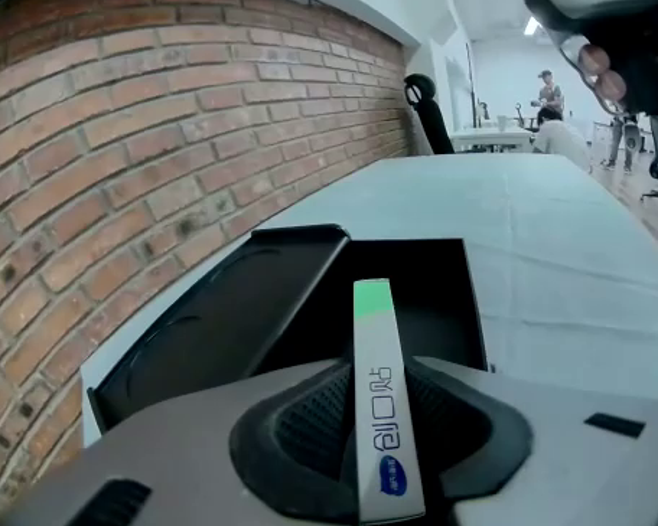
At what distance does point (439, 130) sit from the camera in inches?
33.90

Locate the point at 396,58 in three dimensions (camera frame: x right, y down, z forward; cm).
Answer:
(34.1, -123.7, 95.3)

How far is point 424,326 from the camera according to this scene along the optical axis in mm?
178

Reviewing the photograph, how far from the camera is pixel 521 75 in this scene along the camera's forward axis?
2.113 meters

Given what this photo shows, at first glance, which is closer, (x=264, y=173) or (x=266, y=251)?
(x=266, y=251)

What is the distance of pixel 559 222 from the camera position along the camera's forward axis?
0.214 metres

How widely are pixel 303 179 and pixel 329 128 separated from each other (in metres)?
0.229

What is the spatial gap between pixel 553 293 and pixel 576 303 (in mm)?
26

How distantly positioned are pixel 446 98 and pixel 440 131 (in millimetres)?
713

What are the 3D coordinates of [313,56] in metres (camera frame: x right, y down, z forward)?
(-0.086, -0.686, 0.566)

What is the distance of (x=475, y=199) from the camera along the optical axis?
0.348 meters

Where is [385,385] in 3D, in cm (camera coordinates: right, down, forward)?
(2.5, 6.0, 9.5)

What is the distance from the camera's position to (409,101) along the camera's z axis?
95.6 cm

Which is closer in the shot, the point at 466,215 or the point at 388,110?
the point at 466,215

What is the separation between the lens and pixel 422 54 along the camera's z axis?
94.1cm

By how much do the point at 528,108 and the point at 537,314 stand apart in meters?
5.014

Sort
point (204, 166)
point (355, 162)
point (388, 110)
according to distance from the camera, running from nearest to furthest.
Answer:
point (204, 166)
point (355, 162)
point (388, 110)

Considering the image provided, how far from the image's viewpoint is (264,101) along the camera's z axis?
49.9 cm

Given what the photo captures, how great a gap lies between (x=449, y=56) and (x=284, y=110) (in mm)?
2095

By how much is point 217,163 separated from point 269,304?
43.7cm

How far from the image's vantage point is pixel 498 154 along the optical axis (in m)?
0.581

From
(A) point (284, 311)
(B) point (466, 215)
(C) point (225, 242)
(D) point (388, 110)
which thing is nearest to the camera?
(A) point (284, 311)

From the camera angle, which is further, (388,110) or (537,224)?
(388,110)
